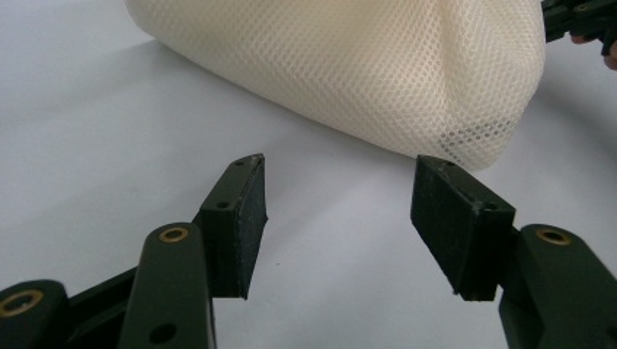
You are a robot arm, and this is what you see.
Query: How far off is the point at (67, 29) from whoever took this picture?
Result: 0.182 metres.
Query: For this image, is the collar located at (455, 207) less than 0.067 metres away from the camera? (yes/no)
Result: Not visible.
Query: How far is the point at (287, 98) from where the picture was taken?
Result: 0.186 metres.
